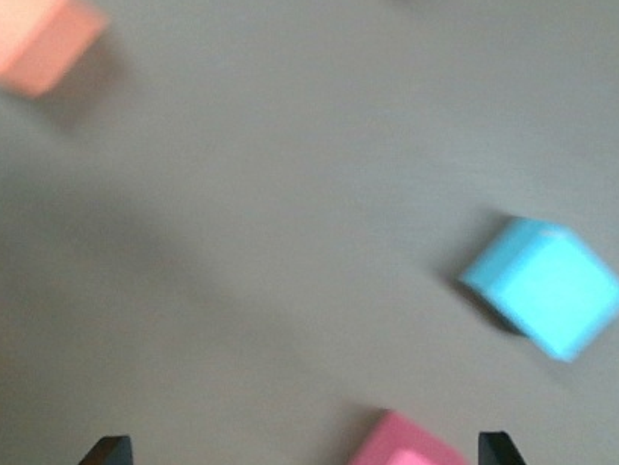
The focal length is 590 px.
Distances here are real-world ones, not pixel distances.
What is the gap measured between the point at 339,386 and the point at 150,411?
0.128 m

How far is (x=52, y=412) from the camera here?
0.402 metres

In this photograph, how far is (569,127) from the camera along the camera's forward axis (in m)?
0.388

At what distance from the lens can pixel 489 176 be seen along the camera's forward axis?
1.282 ft

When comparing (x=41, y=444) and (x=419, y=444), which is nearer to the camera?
(x=419, y=444)

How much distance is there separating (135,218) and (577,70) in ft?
1.027

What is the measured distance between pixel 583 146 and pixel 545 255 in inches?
4.02

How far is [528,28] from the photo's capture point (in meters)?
0.384

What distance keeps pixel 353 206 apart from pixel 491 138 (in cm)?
10.4

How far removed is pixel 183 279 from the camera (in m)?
0.395

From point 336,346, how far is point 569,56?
0.252m

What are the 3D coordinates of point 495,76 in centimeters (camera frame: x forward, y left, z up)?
(38.6, -12.5, 10.5)

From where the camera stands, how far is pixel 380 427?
1.291 feet

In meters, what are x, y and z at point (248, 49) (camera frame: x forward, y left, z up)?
(0.385, 0.039, 0.120)

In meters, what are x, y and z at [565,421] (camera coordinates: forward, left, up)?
(0.402, -0.180, -0.134)

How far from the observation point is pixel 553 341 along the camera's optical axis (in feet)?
1.114

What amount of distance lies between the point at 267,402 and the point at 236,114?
0.194 m

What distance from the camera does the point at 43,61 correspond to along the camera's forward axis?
14.08 inches

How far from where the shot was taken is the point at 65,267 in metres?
0.395
